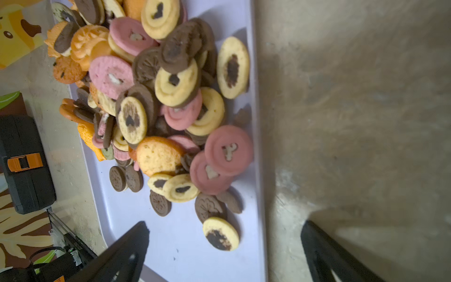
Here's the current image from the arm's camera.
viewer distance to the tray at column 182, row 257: 167 millimeters.
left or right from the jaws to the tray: Left.
